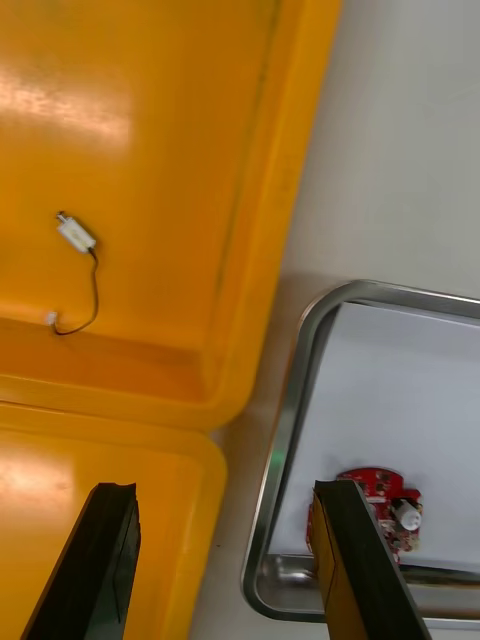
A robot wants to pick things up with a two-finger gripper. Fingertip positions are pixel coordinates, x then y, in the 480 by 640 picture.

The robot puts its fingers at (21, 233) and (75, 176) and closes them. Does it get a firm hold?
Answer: No

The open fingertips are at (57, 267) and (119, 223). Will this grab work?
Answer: Yes

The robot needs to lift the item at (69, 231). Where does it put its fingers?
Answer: [[57, 251], [95, 212]]

